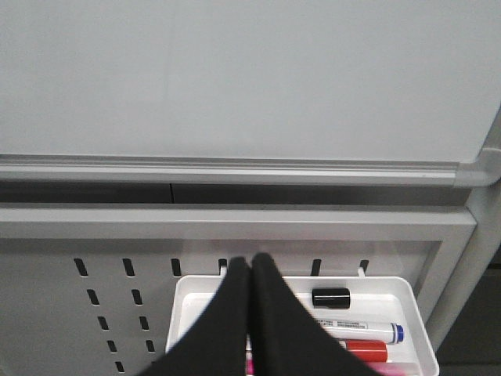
**From the camera's view, which way should the gripper move to get away from the black cap @ <331, 297>: left or right?**
left

**To tow the white tray @ <391, 288> further from the centre of the photo, which side of it should the rope be tied to, right or left?**
right

